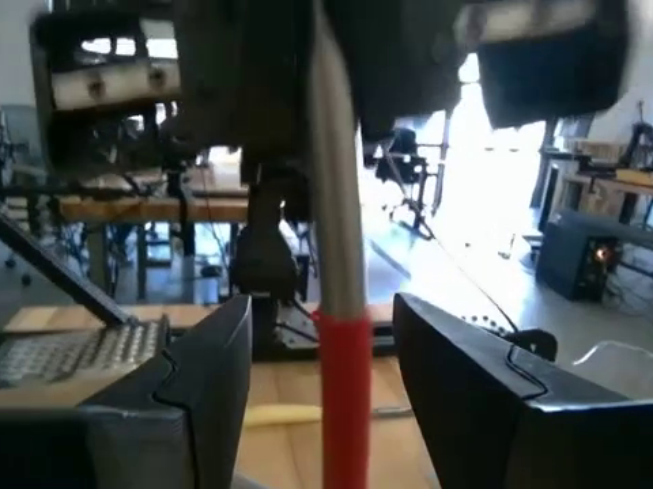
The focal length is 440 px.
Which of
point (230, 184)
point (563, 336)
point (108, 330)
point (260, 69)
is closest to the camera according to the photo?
point (260, 69)

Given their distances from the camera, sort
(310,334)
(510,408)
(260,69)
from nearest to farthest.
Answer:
(510,408)
(260,69)
(310,334)

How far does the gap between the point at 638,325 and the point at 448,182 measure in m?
2.315

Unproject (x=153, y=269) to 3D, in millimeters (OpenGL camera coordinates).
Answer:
(-1212, -175, -2996)

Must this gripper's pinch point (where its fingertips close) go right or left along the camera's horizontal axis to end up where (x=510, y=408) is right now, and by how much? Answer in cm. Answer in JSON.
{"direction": "right", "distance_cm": 2.5}

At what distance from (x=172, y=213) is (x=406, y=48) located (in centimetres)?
152.9

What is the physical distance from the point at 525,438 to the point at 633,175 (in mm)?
4109

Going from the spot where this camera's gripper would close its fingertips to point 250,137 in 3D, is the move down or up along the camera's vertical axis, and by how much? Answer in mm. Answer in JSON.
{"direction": "up", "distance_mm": 47}

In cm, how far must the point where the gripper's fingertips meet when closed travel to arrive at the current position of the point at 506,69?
9.9

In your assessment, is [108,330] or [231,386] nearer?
[231,386]

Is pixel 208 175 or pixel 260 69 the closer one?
pixel 260 69

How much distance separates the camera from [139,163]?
0.468 ft

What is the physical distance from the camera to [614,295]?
11.331 ft

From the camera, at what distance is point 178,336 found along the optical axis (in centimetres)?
59.2

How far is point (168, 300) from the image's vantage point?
250.5 centimetres

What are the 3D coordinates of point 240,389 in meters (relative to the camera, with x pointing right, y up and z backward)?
(-0.018, -0.030, -0.089)

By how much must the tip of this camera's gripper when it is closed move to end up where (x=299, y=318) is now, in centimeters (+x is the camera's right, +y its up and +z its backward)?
(-4.2, -9.1, -54.1)

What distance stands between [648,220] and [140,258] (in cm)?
372.5

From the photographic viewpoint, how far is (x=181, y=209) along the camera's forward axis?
1.517m

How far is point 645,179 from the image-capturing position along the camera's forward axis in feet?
10.868

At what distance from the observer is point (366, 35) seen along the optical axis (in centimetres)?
9.7

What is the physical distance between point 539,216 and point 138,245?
3.748 metres

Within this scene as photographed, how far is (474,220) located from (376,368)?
4.553m

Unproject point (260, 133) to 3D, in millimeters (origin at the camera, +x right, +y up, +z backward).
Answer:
(-18, 30, -118)

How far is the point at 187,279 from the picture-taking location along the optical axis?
2826 mm

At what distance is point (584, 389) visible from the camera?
6.7cm

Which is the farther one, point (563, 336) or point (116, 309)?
point (563, 336)
